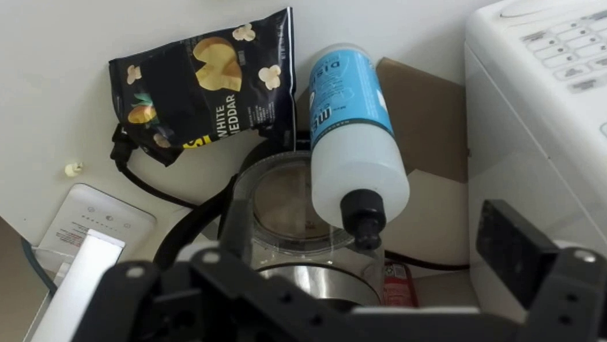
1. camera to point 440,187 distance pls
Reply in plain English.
50.9 cm from the camera.
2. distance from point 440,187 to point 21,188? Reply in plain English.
Best guess: 51.0 cm.
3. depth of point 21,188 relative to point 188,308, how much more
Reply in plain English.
Looks like 39.4 cm.
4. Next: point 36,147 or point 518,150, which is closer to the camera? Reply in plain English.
It looks like point 518,150 is nearer.
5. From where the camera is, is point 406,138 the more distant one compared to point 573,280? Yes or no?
yes
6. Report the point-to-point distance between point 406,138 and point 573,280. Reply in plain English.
Roughly 36.1 cm.
